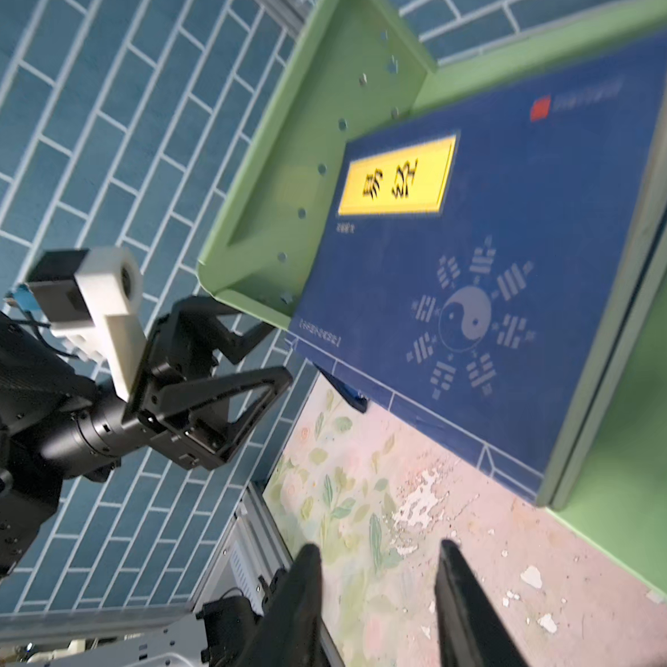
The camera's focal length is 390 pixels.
Prompt: From the camera's view, to reach the shelved navy book, which way must the yellow label travel horizontally?
Response: right

Prompt: Does a 110mm forward stroke of the gripper carry the fingertips past the shelved navy book? (Y/N)
Response: Y

Prompt: gripper goes 100mm forward, fingertips short of the yellow label? (Y/N)
Response: Y

